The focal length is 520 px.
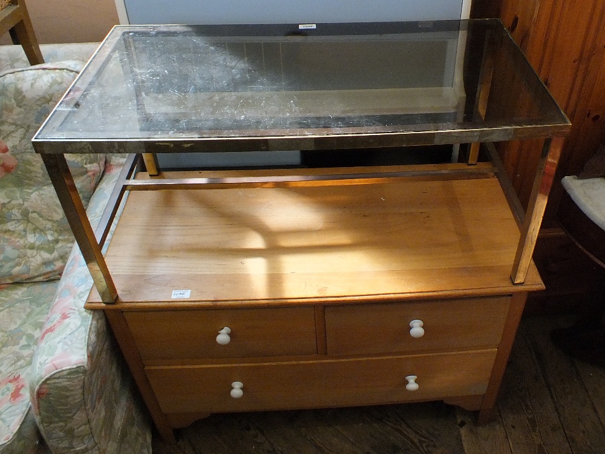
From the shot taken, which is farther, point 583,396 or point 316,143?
point 583,396

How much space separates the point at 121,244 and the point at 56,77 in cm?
43

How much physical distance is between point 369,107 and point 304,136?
6.1 inches

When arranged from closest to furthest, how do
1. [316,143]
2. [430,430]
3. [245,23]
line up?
[316,143] < [245,23] < [430,430]

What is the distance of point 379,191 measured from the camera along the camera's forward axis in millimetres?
1257

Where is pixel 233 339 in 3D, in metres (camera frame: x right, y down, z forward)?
(-0.14, 0.23, 1.09)

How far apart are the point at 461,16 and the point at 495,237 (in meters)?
0.48

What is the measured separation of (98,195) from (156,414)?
1.78 feet

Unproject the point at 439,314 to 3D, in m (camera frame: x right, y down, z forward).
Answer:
(0.28, 0.18, 1.06)

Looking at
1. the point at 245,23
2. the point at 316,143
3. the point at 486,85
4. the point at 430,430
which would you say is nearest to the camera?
the point at 316,143

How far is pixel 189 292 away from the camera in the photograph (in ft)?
3.34

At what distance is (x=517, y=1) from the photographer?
108 cm

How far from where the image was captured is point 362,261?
1.07 meters

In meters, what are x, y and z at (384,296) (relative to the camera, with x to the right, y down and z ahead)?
(0.16, 0.13, 1.00)

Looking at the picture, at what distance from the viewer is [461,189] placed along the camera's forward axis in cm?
125

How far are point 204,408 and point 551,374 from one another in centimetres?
95

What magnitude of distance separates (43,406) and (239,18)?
0.87 meters

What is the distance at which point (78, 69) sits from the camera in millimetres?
1246

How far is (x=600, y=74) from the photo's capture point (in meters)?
1.14

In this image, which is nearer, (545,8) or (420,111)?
(420,111)

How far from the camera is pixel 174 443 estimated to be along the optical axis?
1.35 metres

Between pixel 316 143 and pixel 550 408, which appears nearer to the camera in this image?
pixel 316 143

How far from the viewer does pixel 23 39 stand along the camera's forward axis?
50.3 inches
